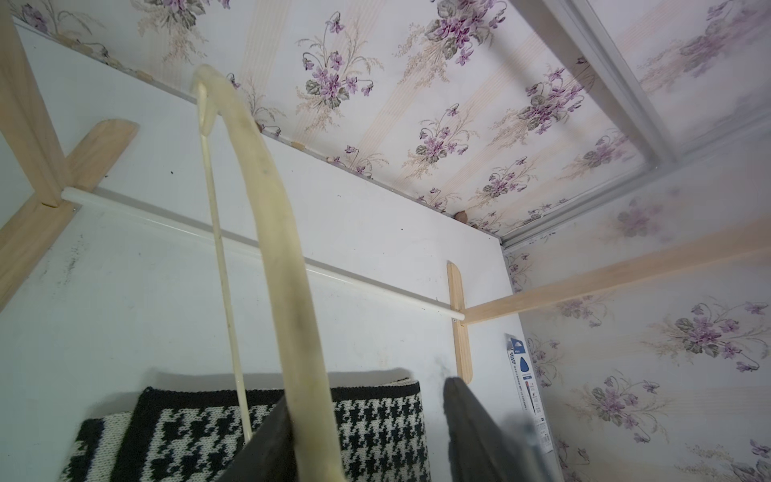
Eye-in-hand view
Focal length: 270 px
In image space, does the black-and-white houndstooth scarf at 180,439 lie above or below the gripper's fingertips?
In the picture, the black-and-white houndstooth scarf at 180,439 is below the gripper's fingertips.
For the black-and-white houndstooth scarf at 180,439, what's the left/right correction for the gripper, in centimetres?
That's 18 cm to the left.
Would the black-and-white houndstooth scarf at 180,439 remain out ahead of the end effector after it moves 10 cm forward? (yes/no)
no
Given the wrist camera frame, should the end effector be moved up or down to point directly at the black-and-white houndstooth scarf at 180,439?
Move the hand down.
